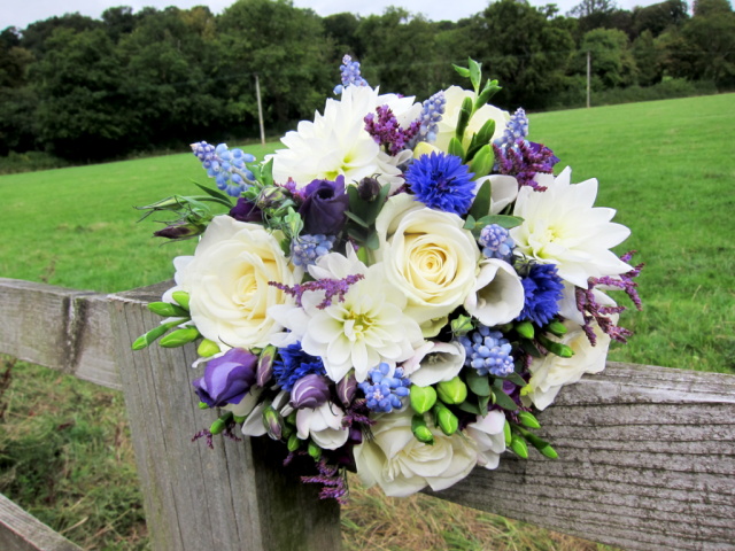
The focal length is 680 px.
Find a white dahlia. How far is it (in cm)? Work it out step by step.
Location: (343, 141)
Endpoints: (273, 170), (420, 107)
Apparent size = sqrt((420 - 273)^2 + (170 - 107)^2) = 160 px
Actual size: about 8.7 cm
Depth = focal length * actual size / apparent size = 680 * 8.7 / 160 = 37.0 cm
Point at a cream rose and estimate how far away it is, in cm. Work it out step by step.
Location: (426, 258)
Endpoints: (400, 194), (445, 323)
Apparent size = sqrt((445 - 400)^2 + (323 - 194)^2) = 137 px
Actual size: about 6.7 cm
Depth = focal length * actual size / apparent size = 680 * 6.7 / 137 = 33.3 cm
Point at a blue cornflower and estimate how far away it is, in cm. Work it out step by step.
Location: (441, 183)
Endpoints: (411, 164), (471, 201)
Apparent size = sqrt((471 - 411)^2 + (201 - 164)^2) = 70 px
Actual size: about 3.5 cm
Depth = focal length * actual size / apparent size = 680 * 3.5 / 70 = 34.0 cm
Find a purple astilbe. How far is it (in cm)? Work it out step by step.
Location: (320, 285)
Endpoints: (268, 284), (364, 278)
Apparent size = sqrt((364 - 268)^2 + (284 - 278)^2) = 96 px
Actual size: about 4.5 cm
Depth = focal length * actual size / apparent size = 680 * 4.5 / 96 = 31.9 cm
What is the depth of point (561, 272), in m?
0.336
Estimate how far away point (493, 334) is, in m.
0.337
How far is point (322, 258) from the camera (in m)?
0.330
